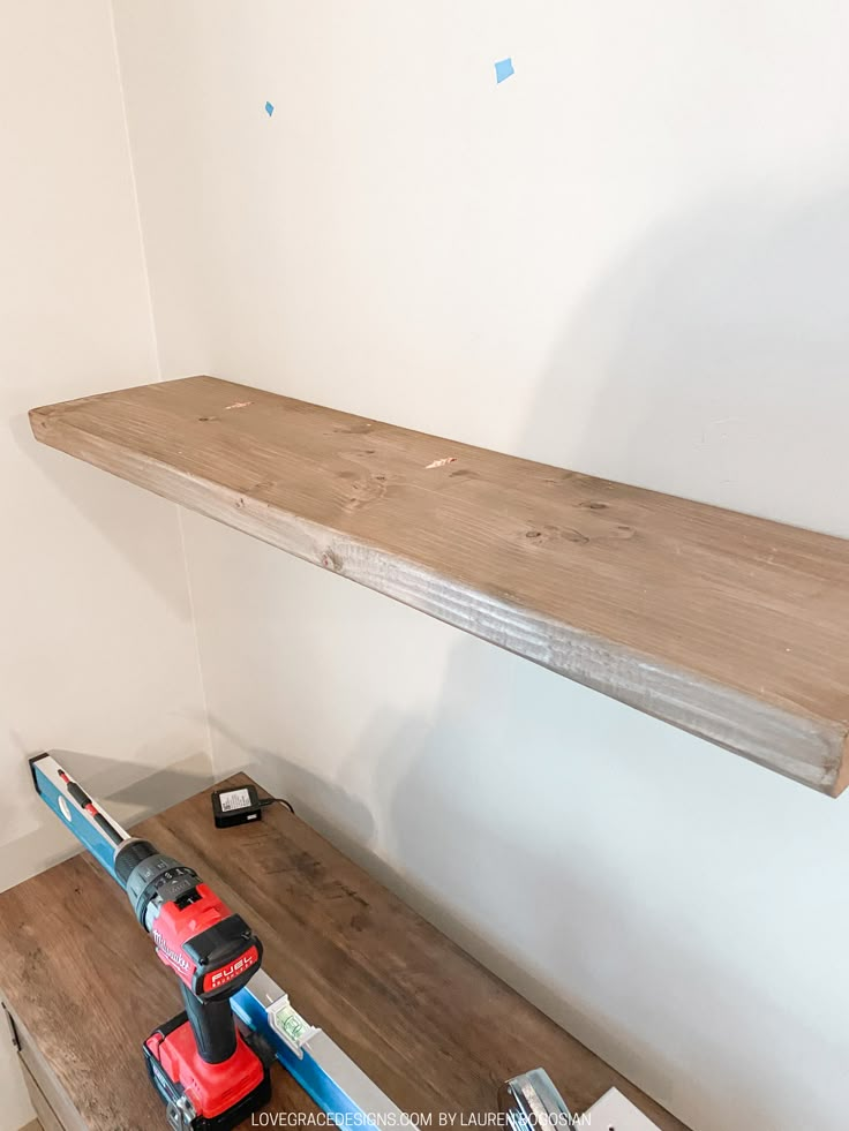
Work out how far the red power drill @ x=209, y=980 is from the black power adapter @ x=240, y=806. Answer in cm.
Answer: 34.2 centimetres
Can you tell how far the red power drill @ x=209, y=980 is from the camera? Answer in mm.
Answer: 783 millimetres
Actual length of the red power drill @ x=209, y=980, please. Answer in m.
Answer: 0.217 metres
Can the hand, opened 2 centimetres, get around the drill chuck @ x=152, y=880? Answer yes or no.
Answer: no
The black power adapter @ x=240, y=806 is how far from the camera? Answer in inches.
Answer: 44.1 inches
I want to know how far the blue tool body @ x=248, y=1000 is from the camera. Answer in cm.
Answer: 88.8 centimetres
